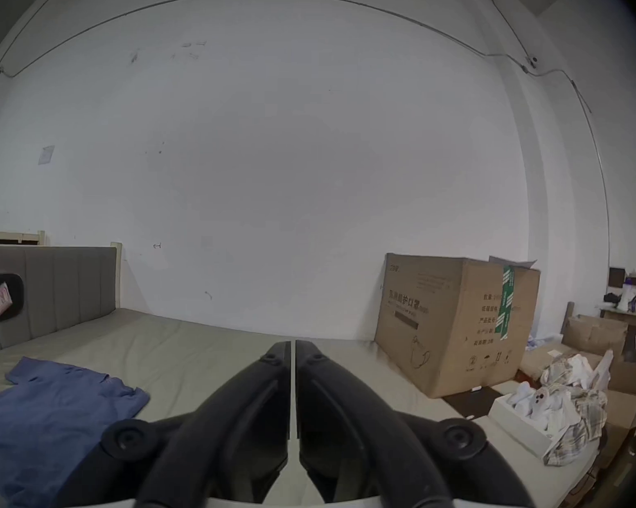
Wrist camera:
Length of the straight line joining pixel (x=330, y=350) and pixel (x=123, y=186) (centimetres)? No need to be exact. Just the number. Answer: 149
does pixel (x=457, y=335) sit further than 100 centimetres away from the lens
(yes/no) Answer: no
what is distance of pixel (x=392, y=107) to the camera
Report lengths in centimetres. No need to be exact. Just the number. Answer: 125
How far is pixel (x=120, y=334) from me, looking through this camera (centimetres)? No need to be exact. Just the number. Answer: 71
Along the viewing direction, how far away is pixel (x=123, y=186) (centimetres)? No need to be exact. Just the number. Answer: 101
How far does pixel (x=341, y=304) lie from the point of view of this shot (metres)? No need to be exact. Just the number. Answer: 1.23
